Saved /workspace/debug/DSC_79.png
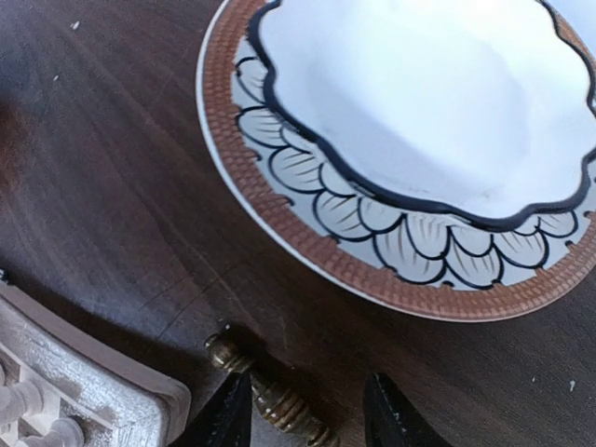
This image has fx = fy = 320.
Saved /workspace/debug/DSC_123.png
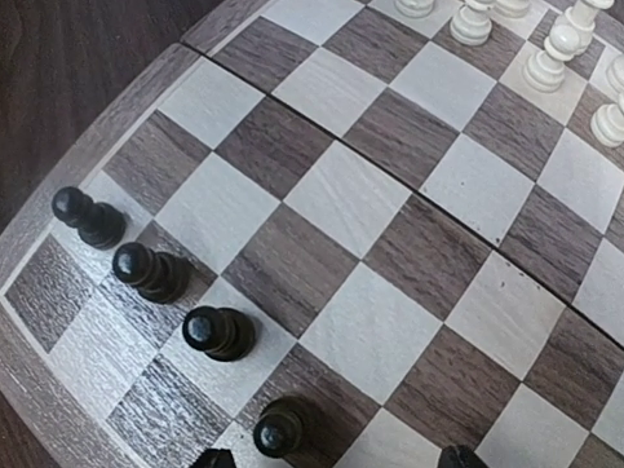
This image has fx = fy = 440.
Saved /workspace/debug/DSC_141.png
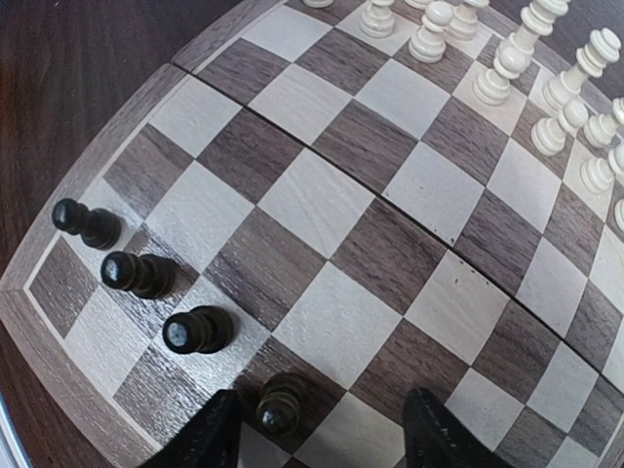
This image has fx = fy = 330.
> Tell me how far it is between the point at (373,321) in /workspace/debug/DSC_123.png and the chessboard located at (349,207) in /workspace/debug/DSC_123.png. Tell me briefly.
Approximately 1.4 in.
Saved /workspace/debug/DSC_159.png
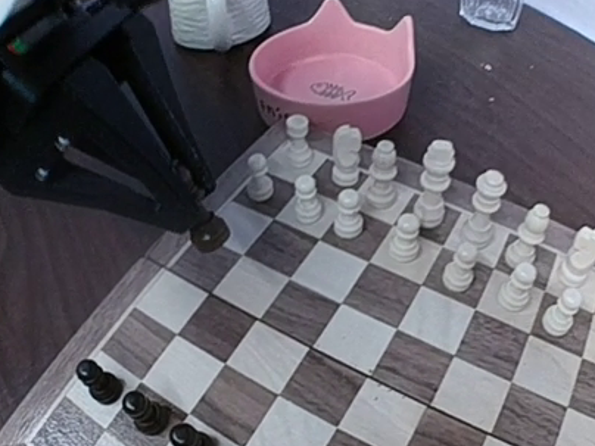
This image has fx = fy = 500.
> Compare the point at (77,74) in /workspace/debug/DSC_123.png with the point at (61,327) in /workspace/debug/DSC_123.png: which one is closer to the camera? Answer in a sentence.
The point at (61,327) in /workspace/debug/DSC_123.png sits closer.
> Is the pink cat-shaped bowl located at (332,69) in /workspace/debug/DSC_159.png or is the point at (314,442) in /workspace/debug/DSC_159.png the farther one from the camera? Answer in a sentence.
The pink cat-shaped bowl located at (332,69) in /workspace/debug/DSC_159.png sits farther back.
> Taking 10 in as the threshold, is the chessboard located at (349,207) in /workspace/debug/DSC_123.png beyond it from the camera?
No.
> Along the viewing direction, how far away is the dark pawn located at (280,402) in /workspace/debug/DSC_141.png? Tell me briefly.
Looks like 2.9 in.
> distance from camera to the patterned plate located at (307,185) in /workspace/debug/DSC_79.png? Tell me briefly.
Close to 4.6 in.
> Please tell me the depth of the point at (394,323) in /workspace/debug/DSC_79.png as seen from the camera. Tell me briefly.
4.9 in from the camera.
